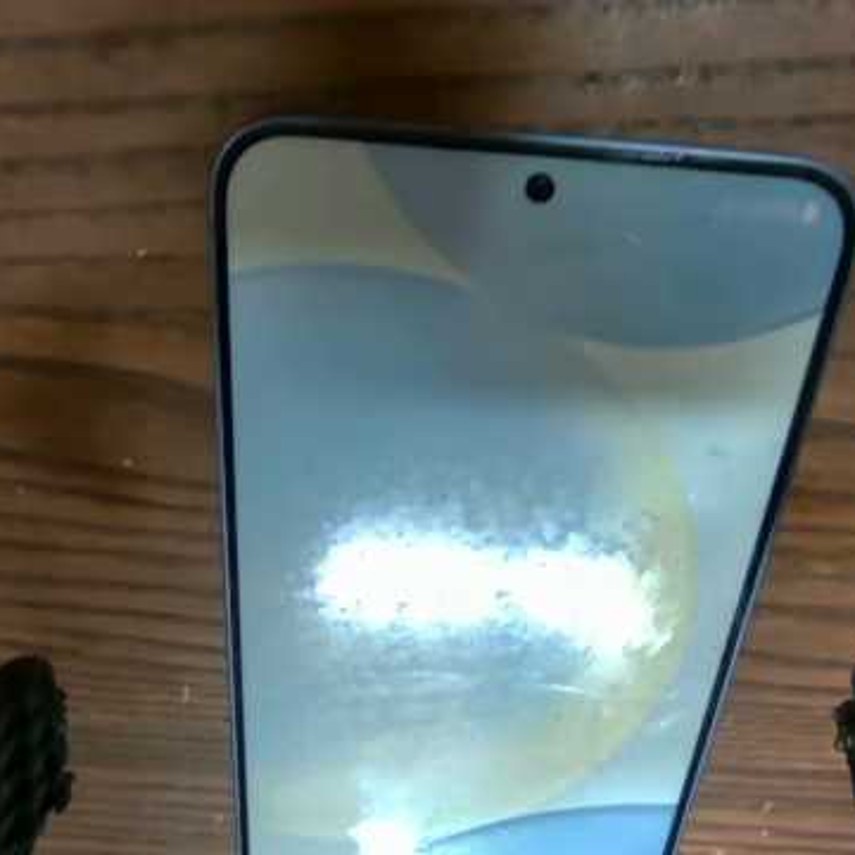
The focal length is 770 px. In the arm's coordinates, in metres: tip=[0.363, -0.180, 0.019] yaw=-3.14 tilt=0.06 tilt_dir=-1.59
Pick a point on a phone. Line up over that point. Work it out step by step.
Phone: pixel (480, 476)
Spot straight below the gripper: (427, 610)
Error right in the picture ~ 0.006 m
Error up in the picture ~ 0.022 m
Picture right, in the arm's axes = (cos(yaw), sin(yaw)) = (cos(-3.14), sin(-3.14)) = (-1.000, -0.002)
Picture up, in the arm's axes = (-sin(yaw), cos(yaw)) = (0.002, -1.000)
Move = error right * picture right + error up * picture up = 0.006 * (-1.000, -0.002) + 0.022 * (0.002, -1.000) = (-0.006, -0.022) m
Target = tip + move = (0.363, -0.180) + (-0.006, -0.022) = (0.357, -0.202) m
Length of the move = sqrt((-0.006)**2 + (-0.022)**2) = 0.023 m
Lined up before the move (within 0.02 m)? 0.023 >= 0.02, so no
